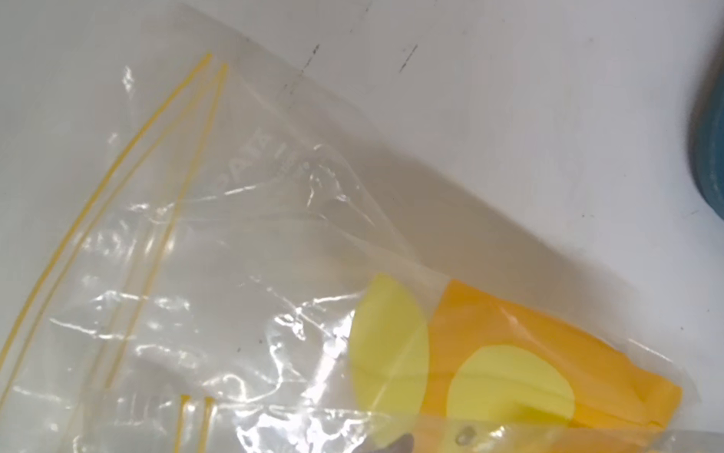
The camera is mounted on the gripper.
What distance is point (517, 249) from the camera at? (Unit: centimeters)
It's about 19.7 centimeters away.
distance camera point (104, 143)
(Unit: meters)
It's about 0.167 meters away.
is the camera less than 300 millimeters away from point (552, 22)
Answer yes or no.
Yes.
